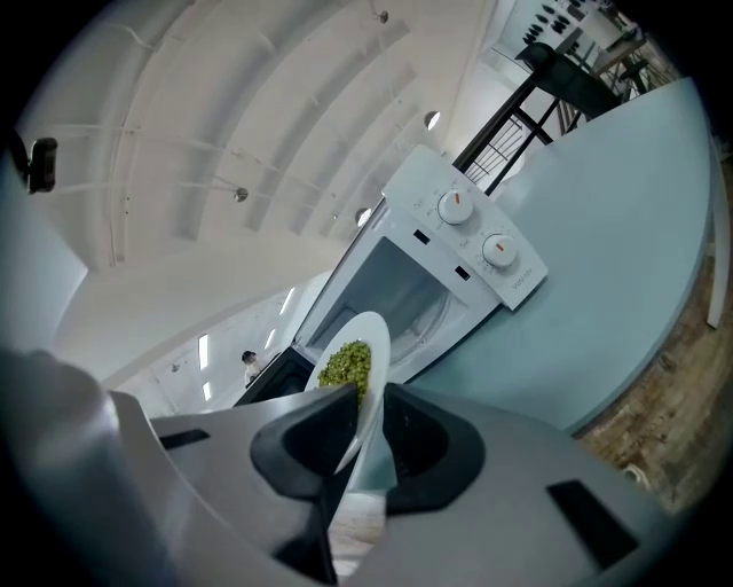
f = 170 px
Q: Hey, which is nearer the camera, pixel (328, 158) or pixel (369, 255)?
A: That's pixel (369, 255).
Q: Hey, which is nearer the camera, pixel (229, 264) or the plate at pixel (375, 343)?
A: That's the plate at pixel (375, 343).
Q: Hey, which is nearer the camera, pixel (403, 392) or pixel (467, 355)?
A: That's pixel (403, 392).
Q: Hey, which is nearer the camera, pixel (236, 292) or pixel (381, 211)?
A: That's pixel (381, 211).
Q: Please give distance of pixel (328, 158) from the plate at pixel (375, 343). Give it in cm.
A: It's about 464.8 centimetres.
